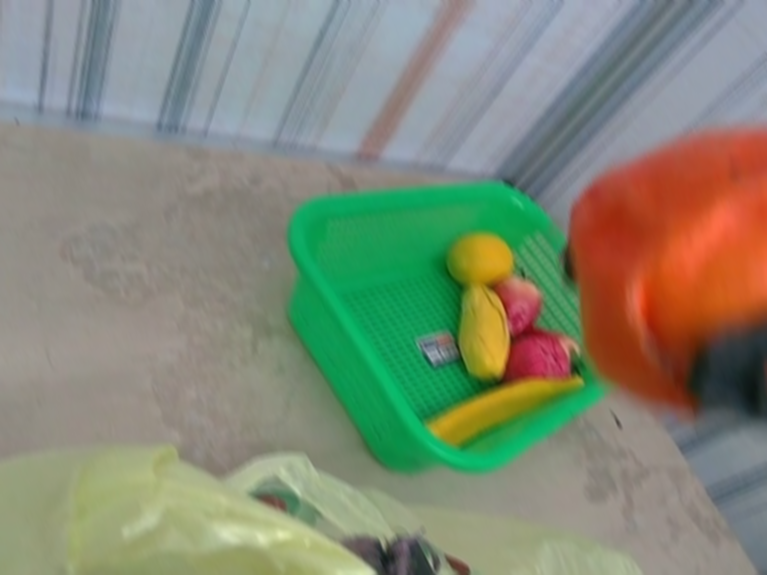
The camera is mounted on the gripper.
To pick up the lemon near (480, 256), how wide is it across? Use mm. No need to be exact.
Close to 78 millimetres.

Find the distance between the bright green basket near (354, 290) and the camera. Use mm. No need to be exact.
I'd say 600 millimetres.

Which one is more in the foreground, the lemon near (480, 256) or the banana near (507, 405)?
It's the banana.

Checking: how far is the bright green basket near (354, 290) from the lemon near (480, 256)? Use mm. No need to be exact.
Best guess: 156 millimetres.

